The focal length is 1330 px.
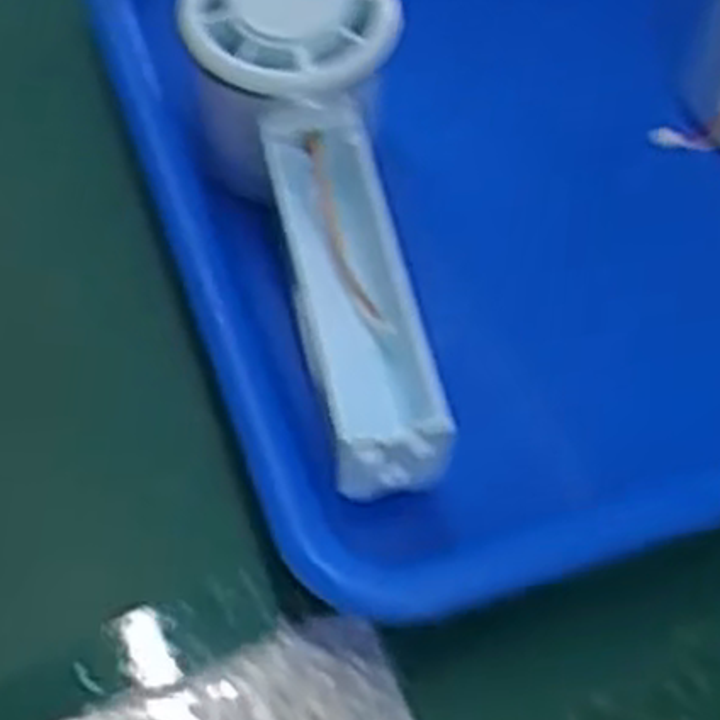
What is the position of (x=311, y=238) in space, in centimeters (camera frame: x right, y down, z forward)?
(-1.4, -3.4, 36.8)

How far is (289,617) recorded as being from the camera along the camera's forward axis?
32.7 centimetres

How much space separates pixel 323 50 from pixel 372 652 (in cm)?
15.2

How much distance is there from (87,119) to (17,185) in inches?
1.98

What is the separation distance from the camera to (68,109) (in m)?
0.458

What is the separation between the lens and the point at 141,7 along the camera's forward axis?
15.60 inches

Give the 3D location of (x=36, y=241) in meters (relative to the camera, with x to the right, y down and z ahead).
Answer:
(-0.122, -0.044, 0.492)

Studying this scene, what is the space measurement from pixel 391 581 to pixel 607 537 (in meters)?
0.051

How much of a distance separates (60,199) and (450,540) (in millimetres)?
228

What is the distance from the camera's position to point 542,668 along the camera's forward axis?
328mm

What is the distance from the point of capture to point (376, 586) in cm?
31.0

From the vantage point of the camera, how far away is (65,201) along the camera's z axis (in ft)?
1.564

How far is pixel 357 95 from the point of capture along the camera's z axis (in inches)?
13.47

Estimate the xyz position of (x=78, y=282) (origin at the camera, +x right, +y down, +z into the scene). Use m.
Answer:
(-0.105, -0.029, 0.492)

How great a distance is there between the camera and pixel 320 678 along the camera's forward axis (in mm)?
322

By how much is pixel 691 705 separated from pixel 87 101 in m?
0.270

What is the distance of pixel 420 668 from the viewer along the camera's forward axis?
326mm
